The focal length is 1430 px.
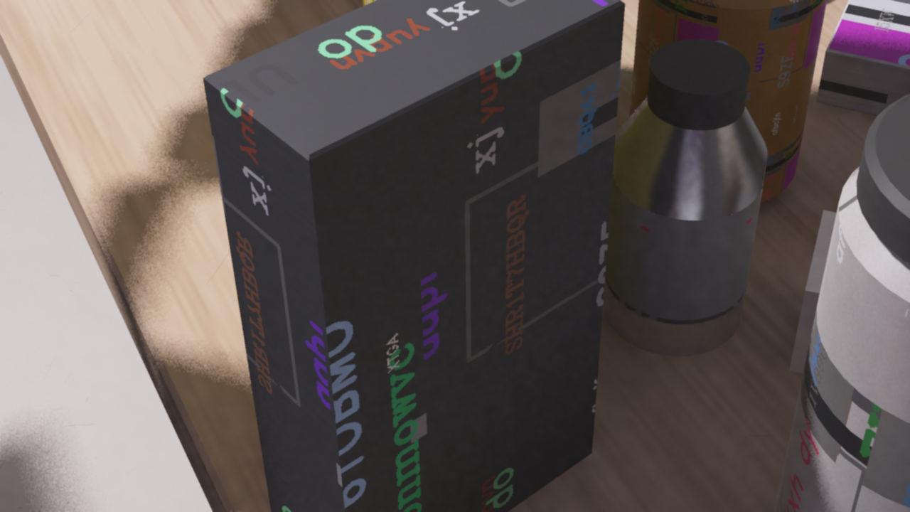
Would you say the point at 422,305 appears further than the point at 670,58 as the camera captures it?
No

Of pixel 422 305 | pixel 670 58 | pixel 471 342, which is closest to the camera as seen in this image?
pixel 422 305

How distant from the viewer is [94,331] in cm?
161.2

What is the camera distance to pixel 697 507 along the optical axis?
0.43 metres

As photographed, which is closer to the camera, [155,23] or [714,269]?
[714,269]

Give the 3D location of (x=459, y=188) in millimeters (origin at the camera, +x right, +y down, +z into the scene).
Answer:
(1, -16, 336)

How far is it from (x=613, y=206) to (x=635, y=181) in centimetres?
2.2

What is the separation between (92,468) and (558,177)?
1.19 metres

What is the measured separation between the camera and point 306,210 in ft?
1.01

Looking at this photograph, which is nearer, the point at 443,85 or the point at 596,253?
the point at 443,85

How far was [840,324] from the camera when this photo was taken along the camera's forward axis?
33.7cm

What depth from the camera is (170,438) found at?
1490 millimetres

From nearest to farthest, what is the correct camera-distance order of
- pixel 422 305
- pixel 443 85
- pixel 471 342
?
1. pixel 443 85
2. pixel 422 305
3. pixel 471 342

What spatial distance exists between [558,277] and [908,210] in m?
0.11

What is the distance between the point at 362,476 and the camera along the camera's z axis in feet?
1.22

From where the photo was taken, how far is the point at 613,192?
461mm

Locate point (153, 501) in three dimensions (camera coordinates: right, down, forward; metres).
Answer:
(-0.300, 0.245, 1.428)

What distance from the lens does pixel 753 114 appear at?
1.647ft

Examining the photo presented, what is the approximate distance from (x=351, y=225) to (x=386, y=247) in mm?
15

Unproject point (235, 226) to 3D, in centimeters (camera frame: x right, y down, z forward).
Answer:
(-5.3, -0.7, 34.4)

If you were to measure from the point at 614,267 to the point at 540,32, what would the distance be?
0.517 feet

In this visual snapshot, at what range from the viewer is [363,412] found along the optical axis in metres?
0.36

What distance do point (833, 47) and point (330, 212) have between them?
1.072 ft
